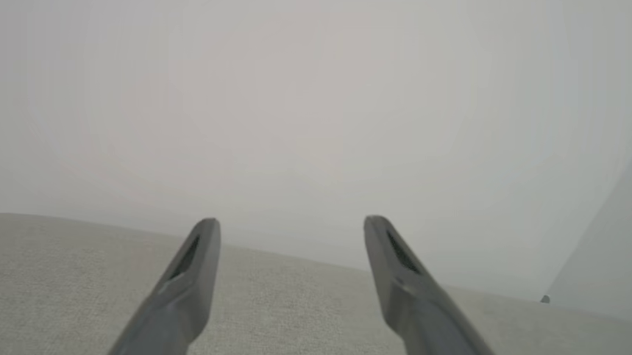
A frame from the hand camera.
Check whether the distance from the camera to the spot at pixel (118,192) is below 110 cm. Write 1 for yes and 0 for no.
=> 1
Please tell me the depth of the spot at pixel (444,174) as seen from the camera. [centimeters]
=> 62.8
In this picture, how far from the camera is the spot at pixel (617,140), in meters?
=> 0.671
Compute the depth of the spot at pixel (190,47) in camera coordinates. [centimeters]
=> 47.5
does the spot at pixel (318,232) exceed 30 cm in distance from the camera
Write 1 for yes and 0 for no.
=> 1
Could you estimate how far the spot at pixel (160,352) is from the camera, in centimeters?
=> 6.8
